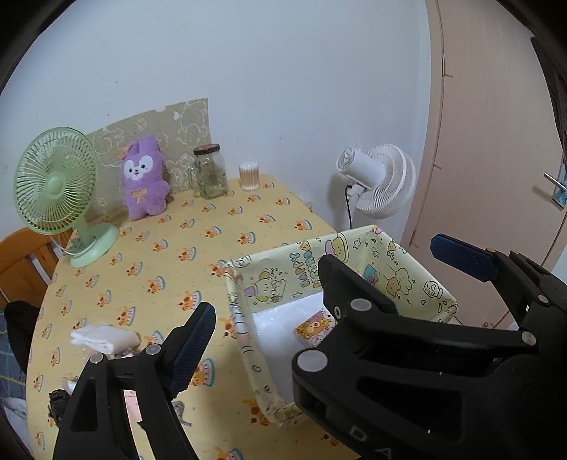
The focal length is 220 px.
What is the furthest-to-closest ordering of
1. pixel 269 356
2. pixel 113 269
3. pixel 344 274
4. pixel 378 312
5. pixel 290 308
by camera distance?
1. pixel 113 269
2. pixel 290 308
3. pixel 269 356
4. pixel 344 274
5. pixel 378 312

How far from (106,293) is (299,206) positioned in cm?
46.0

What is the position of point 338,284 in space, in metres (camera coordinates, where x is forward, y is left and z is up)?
(0.090, -0.022, -0.016)

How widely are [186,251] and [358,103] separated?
79.2 cm

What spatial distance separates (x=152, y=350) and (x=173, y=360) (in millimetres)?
11

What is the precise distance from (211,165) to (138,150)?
0.221 m

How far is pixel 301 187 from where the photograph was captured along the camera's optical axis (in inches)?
31.84

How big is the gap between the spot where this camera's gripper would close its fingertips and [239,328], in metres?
0.051

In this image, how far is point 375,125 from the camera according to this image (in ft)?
2.514

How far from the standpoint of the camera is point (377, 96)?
68.2cm

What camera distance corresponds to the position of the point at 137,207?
47.6cm

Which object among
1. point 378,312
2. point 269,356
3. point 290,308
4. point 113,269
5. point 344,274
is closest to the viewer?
point 378,312

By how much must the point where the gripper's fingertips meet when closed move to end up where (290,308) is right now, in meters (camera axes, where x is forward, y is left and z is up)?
(0.141, -0.005, -0.042)

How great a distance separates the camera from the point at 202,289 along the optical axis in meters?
0.315

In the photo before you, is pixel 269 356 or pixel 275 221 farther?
pixel 275 221

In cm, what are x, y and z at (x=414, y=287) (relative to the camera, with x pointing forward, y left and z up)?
(20.9, -14.2, -4.4)

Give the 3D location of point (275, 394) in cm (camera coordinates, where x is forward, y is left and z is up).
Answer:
(11.9, 0.7, -9.5)

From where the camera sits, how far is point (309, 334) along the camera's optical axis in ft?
0.718

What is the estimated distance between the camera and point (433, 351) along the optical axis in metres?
0.047

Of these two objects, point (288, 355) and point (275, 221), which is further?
point (275, 221)

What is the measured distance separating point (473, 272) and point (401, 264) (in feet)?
0.410

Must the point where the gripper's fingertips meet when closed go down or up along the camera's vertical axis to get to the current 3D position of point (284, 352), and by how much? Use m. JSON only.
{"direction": "down", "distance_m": 0.085}

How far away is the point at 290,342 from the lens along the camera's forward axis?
0.238 m

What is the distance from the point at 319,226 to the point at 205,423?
0.393 metres

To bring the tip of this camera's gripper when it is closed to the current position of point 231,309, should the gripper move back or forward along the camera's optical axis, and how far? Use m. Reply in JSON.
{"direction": "forward", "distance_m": 0.041}

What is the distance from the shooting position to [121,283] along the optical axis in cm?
31.6

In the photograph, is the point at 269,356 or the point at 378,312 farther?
the point at 269,356
